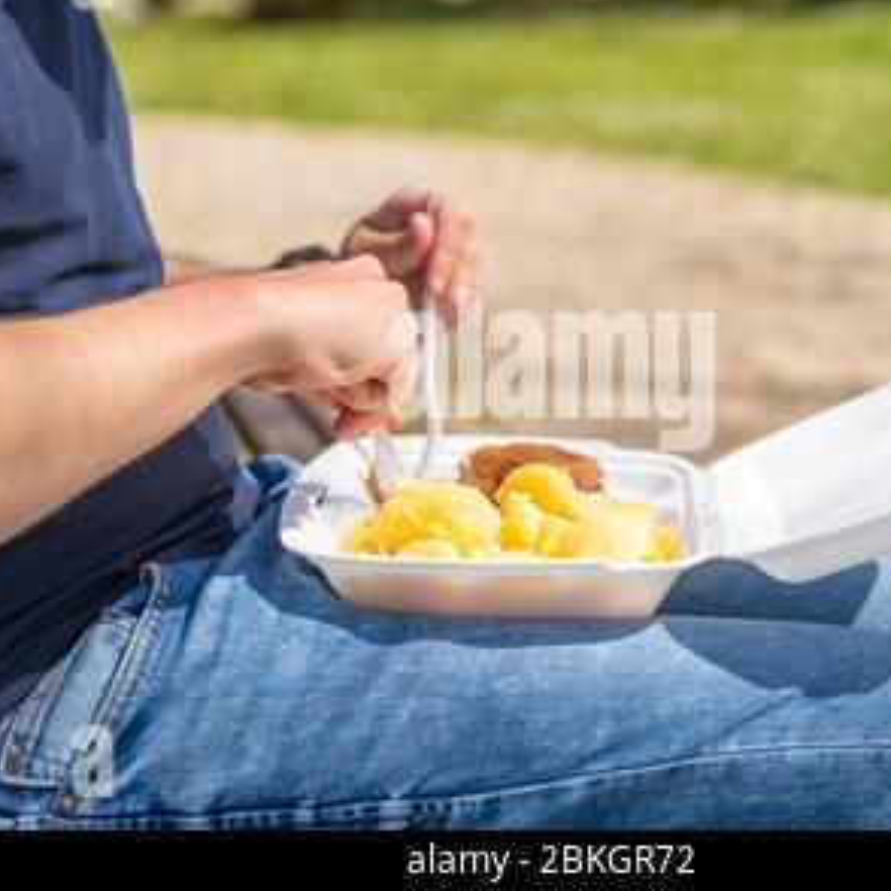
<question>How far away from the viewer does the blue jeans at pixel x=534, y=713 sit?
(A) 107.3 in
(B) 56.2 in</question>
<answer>(B) 56.2 in</answer>
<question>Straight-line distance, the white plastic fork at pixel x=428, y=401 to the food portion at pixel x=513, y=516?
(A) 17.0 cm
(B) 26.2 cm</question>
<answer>(A) 17.0 cm</answer>
